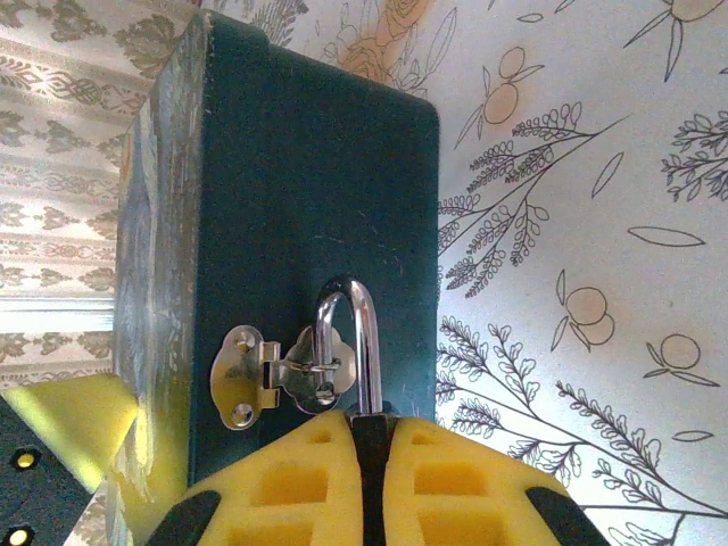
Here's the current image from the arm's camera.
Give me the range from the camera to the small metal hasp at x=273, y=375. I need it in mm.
It's 97 mm away.
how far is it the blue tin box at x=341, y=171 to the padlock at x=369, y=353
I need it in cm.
5.0 cm or so.
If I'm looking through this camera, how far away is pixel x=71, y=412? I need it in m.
Close to 0.120 m.
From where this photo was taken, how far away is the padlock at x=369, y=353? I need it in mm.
The padlock at x=369, y=353 sits about 84 mm away.
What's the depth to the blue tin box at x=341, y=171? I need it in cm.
The depth is 11.2 cm.
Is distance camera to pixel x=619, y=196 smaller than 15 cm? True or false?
true
